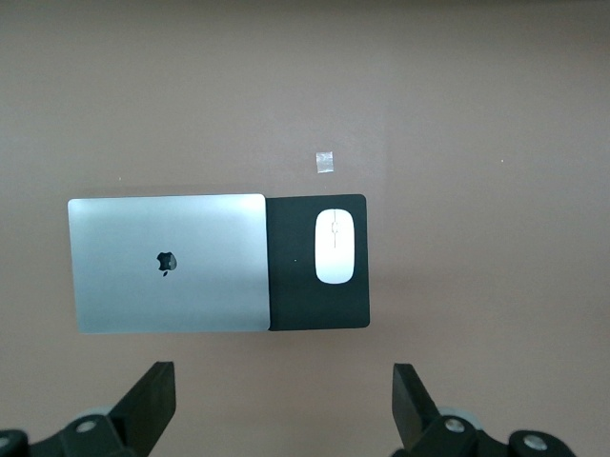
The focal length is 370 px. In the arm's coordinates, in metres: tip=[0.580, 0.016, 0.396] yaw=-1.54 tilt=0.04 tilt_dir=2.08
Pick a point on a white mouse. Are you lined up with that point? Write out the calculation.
White mouse: at (334, 223)
Going straight down, the gripper lands at: (311, 245)
Offset right in the picture ≈ 0.035 m
Offset up in the picture ≈ 0.033 m
Picture right, in the arm's axes = (cos(yaw), sin(yaw)) = (cos(-1.54), sin(-1.54)) = (0.031, -1.000)
Picture up, in the arm's axes = (-sin(yaw), cos(yaw)) = (1.000, 0.031)
Move = offset right · picture right + offset up · picture up = 0.035 · (0.031, -1.000) + 0.033 · (1.000, 0.031) = (0.034, -0.034) m
Goal = tip + move = (0.580, 0.016) + (0.034, -0.034) = (0.614, -0.018) m
Distance to move = √(0.034² + (-0.034)²) = 0.048 m
Lined up (within 0.02 m)? 0.048 ≥ 0.02, so no
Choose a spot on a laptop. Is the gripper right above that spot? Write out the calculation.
Laptop: at (164, 264)
Going straight down, the gripper lands at: (311, 245)
Offset right in the picture ≈ -0.223 m
Offset up in the picture ≈ -0.024 m
Picture right, in the arm's axes = (cos(yaw), sin(yaw)) = (cos(-1.54), sin(-1.54)) = (0.031, -1.000)
Picture up, in the arm's axes = (-sin(yaw), cos(yaw)) = (1.000, 0.031)
Move = offset right · picture right + offset up · picture up = -0.223 · (0.031, -1.000) + (-0.024) · (1.000, 0.031) = (-0.031, 0.222) m
Goal = tip + move = (0.580, 0.016) + (-0.031, 0.222) = (0.549, 0.238) m
Distance to move = √((-0.031)² + 0.222²) = 0.224 m
Lined up (within 0.02 m)? 0.224 ≥ 0.02, so no
